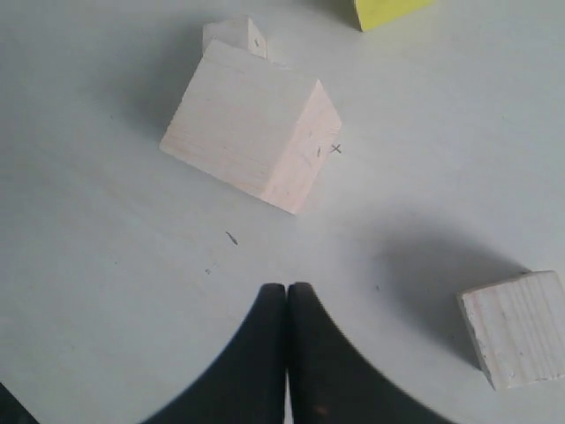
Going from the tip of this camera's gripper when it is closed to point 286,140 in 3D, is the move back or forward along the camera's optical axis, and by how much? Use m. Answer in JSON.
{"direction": "forward", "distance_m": 0.134}

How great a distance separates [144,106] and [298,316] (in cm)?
34.2

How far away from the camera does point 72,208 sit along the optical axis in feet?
1.316

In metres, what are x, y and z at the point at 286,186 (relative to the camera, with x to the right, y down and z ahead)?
(0.003, -0.005, 0.284)

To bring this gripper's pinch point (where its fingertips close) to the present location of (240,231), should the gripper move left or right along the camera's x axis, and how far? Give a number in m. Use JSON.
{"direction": "left", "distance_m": 0.034}

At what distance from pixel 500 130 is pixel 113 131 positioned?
31.9 centimetres

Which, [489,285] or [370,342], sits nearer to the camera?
[489,285]

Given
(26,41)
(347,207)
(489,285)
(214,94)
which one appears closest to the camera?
(489,285)

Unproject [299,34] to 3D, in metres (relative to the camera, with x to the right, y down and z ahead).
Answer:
(0.015, -0.131, 0.355)

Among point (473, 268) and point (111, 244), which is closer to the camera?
point (473, 268)

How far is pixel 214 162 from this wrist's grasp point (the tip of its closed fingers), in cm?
16.3

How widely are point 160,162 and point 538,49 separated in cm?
29.8

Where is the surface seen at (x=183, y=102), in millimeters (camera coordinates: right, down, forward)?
(-63, -59, 280)

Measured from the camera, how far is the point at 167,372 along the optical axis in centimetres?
34.2

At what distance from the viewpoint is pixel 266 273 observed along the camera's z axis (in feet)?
1.081

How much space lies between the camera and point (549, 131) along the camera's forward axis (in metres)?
0.283

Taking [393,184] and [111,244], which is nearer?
[393,184]

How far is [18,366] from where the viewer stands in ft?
1.279

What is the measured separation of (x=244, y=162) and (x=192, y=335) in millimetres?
159

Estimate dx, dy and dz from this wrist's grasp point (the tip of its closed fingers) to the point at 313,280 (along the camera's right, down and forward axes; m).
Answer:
(0.022, 0.029, 0.197)

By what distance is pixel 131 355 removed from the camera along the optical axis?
0.355 m

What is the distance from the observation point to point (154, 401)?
341 millimetres

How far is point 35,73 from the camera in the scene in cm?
44.6

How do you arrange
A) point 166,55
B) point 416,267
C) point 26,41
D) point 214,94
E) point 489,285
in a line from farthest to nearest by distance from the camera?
point 26,41, point 166,55, point 416,267, point 214,94, point 489,285

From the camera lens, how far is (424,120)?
1.018 ft

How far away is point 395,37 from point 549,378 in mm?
241

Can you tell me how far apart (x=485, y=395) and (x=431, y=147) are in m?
0.162
